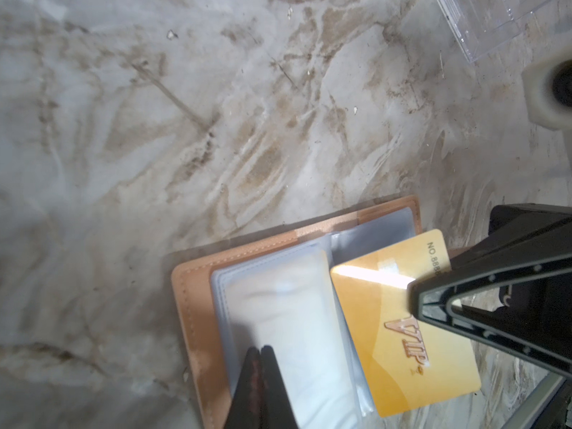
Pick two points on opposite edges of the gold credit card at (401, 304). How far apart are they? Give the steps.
True size ≈ 8.3 cm
Opposite edges: (384, 248), (433, 403)
Apparent size = sqrt((433 - 384)^2 + (403 - 248)^2) = 163 px
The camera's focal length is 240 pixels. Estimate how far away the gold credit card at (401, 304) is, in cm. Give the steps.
Depth = focal length * true size / apparent size = 240 * 8.3 / 163 = 12.2 cm
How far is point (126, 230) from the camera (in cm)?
8.5
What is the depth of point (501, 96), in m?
0.234
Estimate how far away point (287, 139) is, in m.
0.117
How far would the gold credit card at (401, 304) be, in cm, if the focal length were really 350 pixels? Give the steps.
Depth = focal length * true size / apparent size = 350 * 8.3 / 163 = 17.8 cm
